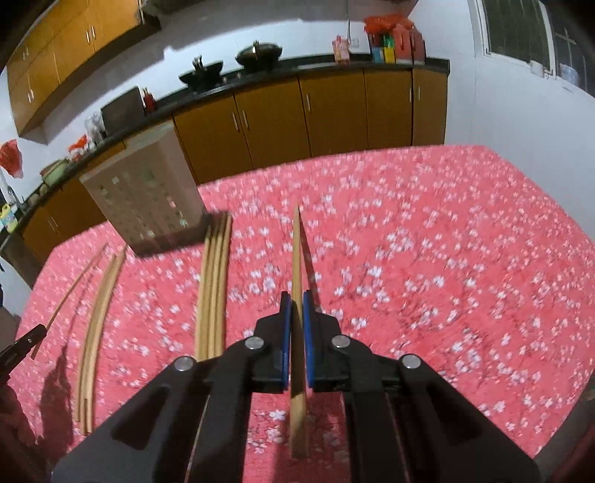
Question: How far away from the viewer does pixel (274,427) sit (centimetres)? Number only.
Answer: 12.0

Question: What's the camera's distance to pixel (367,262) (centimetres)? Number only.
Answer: 21.0

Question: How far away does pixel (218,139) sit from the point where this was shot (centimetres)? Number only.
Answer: 120.6

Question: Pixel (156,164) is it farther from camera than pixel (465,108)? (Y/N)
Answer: N

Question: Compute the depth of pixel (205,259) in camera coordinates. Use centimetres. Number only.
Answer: 24.1

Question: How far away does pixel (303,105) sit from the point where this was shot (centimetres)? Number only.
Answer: 117.6

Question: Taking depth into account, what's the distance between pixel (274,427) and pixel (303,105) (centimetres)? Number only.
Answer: 141.4

